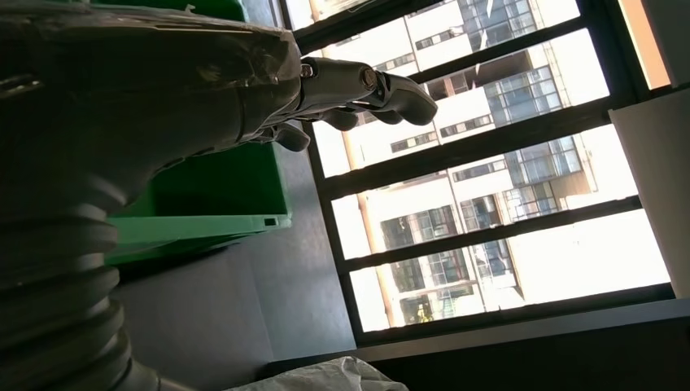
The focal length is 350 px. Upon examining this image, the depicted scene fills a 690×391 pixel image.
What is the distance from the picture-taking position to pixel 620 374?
0.319 metres

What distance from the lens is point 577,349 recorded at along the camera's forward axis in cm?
32.8

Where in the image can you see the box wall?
(203, 220)
